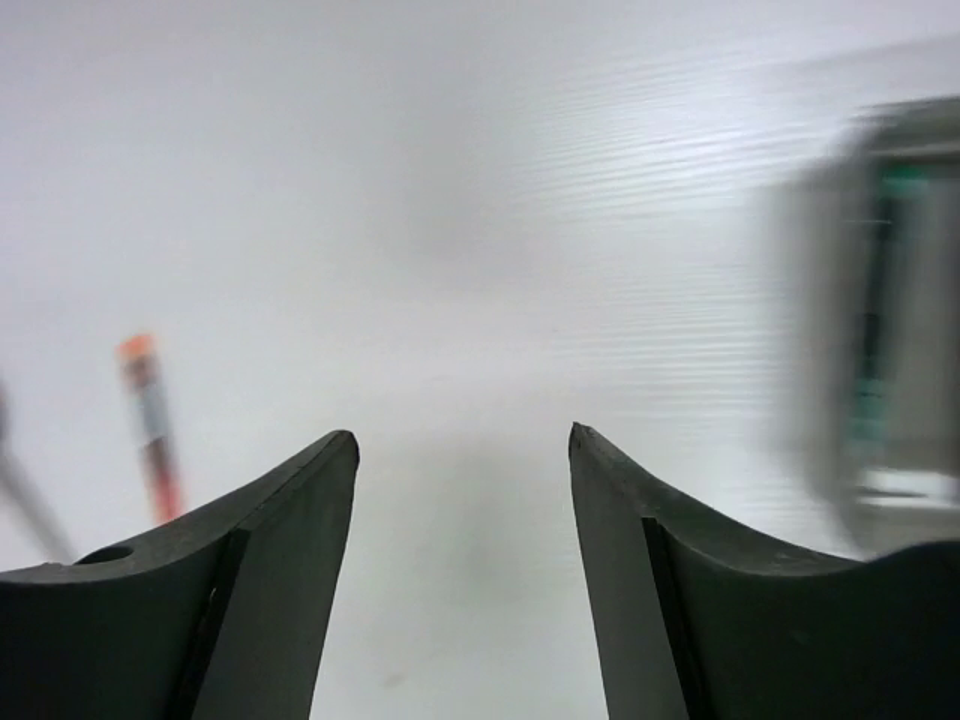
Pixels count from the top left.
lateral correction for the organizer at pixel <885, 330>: Right
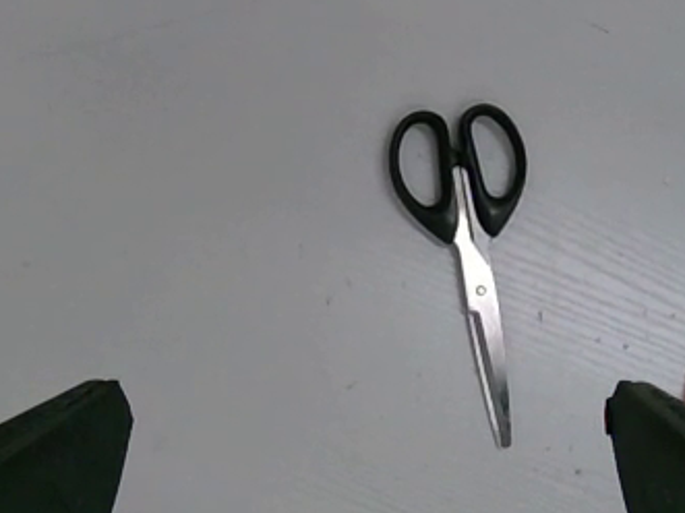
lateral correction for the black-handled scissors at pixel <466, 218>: Right
